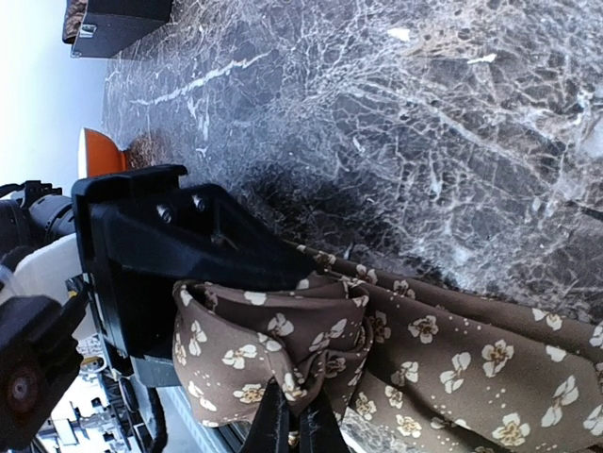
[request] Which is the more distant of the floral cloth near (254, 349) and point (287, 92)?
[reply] Point (287, 92).
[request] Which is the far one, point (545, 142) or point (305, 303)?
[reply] Point (305, 303).
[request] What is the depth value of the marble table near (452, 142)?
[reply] 8.1 cm.
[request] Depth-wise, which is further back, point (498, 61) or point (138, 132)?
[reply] Point (138, 132).
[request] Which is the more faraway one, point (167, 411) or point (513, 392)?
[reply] Point (167, 411).
